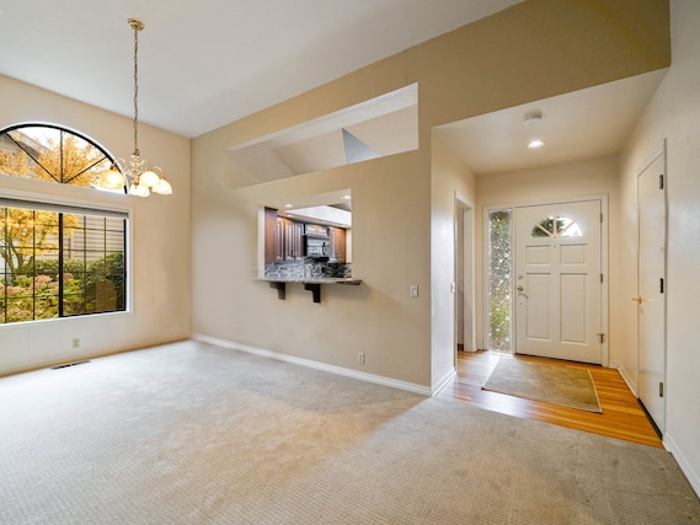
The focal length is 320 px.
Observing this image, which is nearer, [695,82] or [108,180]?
[695,82]

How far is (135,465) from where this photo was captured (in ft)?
6.70

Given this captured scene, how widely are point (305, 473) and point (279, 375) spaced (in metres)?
1.84

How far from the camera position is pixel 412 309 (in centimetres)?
331

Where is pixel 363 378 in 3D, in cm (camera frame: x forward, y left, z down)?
(362, -15, 132)

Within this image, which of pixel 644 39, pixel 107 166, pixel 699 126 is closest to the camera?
pixel 699 126

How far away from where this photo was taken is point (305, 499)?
1.78 metres

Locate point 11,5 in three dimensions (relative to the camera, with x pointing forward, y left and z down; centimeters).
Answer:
(262, 292, -222)

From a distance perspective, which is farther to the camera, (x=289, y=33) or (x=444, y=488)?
(x=289, y=33)

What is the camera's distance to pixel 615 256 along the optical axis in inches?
159

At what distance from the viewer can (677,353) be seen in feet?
7.37

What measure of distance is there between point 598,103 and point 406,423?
3.15m

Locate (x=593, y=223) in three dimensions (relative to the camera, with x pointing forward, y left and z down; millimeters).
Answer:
(4180, -3103, -504)

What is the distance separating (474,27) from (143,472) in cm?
437

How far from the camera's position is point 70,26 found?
2.87 meters

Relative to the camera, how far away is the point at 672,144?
233 centimetres

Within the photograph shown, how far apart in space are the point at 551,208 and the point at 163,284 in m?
6.00

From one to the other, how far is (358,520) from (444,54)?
3749 mm

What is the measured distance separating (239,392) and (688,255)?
12.3 feet

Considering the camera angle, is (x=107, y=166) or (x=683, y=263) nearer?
(x=683, y=263)

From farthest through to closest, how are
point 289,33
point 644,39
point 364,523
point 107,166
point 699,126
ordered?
point 107,166 > point 289,33 > point 644,39 > point 699,126 > point 364,523

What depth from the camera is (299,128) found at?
4.27 m

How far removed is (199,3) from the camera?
267cm
